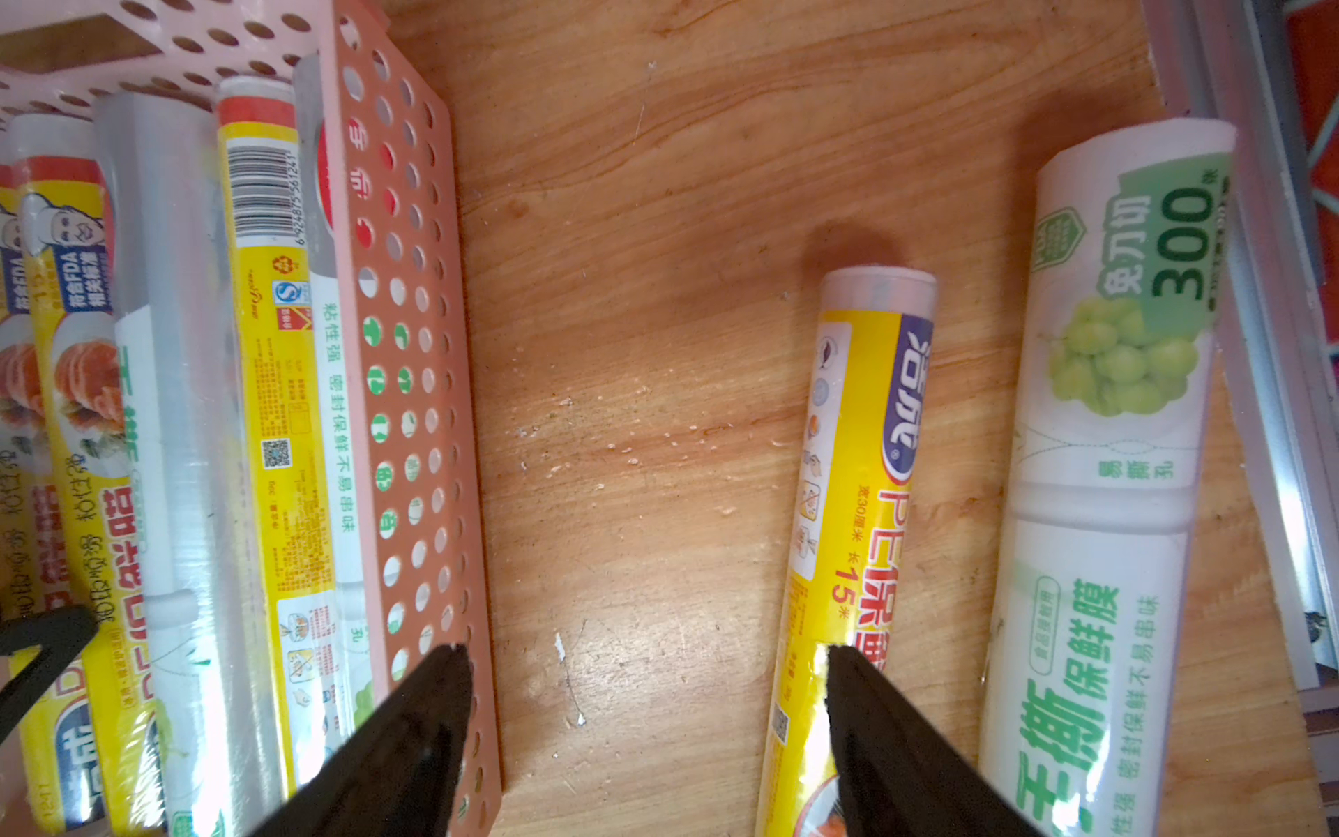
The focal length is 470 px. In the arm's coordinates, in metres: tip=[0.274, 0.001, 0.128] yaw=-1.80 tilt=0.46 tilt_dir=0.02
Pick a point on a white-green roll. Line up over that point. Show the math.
White-green roll: at (1116, 434)
Going straight down, the gripper lands at: (690, 524)
Offset right in the picture ≈ 0.136 m
Offset up in the picture ≈ 0.043 m
Picture right, in the arm's axes = (cos(yaw), sin(yaw)) = (cos(-1.80), sin(-1.80)) = (-0.227, -0.974)
Picture up, in the arm's axes = (-sin(yaw), cos(yaw)) = (0.974, -0.227)
Move = offset right · picture right + offset up · picture up = 0.136 · (-0.227, -0.974) + 0.043 · (0.974, -0.227) = (0.011, -0.142) m
Target = tip + move = (0.274, 0.001) + (0.011, -0.142) = (0.285, -0.141) m
Length of the move = √(0.011² + (-0.142)²) = 0.142 m
Already lined up (within 0.02 m)? 0.142 ≥ 0.02, so no
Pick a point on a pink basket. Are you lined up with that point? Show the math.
Pink basket: at (411, 358)
Going straight down, the gripper lands at: (690, 524)
Offset right in the picture ≈ -0.100 m
Offset up in the picture ≈ 0.065 m
Picture right, in the arm's axes = (cos(yaw), sin(yaw)) = (cos(-1.80), sin(-1.80)) = (-0.227, -0.974)
Picture up, in the arm's axes = (-sin(yaw), cos(yaw)) = (0.974, -0.227)
Move = offset right · picture right + offset up · picture up = -0.100 · (-0.227, -0.974) + 0.065 · (0.974, -0.227) = (0.086, 0.083) m
Target = tip + move = (0.274, 0.001) + (0.086, 0.083) = (0.360, 0.084) m
Length of the move = √(0.086² + 0.083²) = 0.120 m
Lined up (within 0.02 m)? 0.120 ≥ 0.02, so no
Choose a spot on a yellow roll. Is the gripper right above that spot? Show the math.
Yellow roll: at (862, 471)
Going straight down, the gripper lands at: (690, 524)
Offset right in the picture ≈ 0.062 m
Offset up in the picture ≈ 0.029 m
Picture right, in the arm's axes = (cos(yaw), sin(yaw)) = (cos(-1.80), sin(-1.80)) = (-0.227, -0.974)
Picture up, in the arm's axes = (-sin(yaw), cos(yaw)) = (0.974, -0.227)
Move = offset right · picture right + offset up · picture up = 0.062 · (-0.227, -0.974) + 0.029 · (0.974, -0.227) = (0.014, -0.067) m
Target = tip + move = (0.274, 0.001) + (0.014, -0.067) = (0.288, -0.066) m
Length of the move = √(0.014² + (-0.067)²) = 0.068 m
Lined up (within 0.02 m)? 0.068 ≥ 0.02, so no
